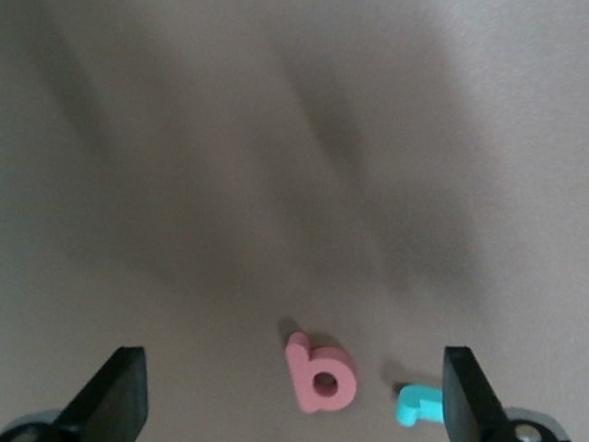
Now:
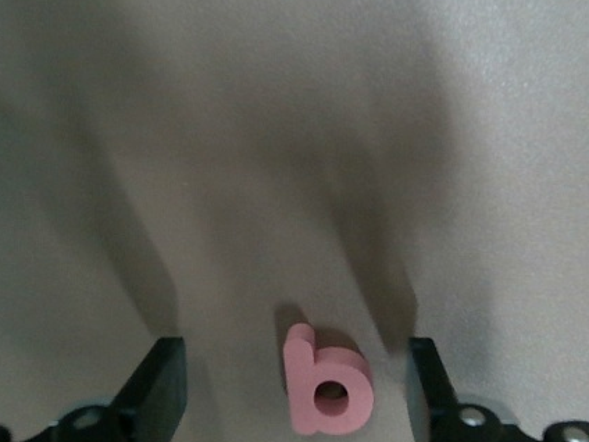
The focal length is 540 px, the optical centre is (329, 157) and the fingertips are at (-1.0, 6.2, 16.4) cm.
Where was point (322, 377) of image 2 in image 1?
[317, 370]
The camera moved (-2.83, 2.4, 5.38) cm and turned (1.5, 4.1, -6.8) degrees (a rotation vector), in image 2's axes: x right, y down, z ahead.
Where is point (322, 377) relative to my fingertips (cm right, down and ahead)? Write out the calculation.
Same point in image 1: (317, 370)
Lens distortion: small
Corrected for the turn = (317, 370) rotated by (-1.5, -4.1, 6.8) degrees = (251, 383)
Disparity in x = 251 - 322 = -71 px
Pixels from centre = 251 - 329 = -78 px
Depth = (focal length * move right - pixels from centre * move ahead) / disparity = (540 * (-2.83) - (-78) * 5.38) / (-71) = (-1528.2 - (-419.64)) / (-71) = -1108.56 / (-71) = 15.6 cm
Right of the camera = (x - centre x) * depth / focal length = (322 - 329) * 15.6 / 540 = -0.2 cm
Down from the camera = (y - centre y) * depth / focal length = (377 - 157) * 15.6 / 540 = 6.4 cm
Offset = (right, down, depth) - fingertips = (-0.2, 6.4, 15.6) - (-1.0, 6.2, 16.4) = (0.8, 0.2, -0.8) cm
If I closed now, would that point be between the fingertips? yes
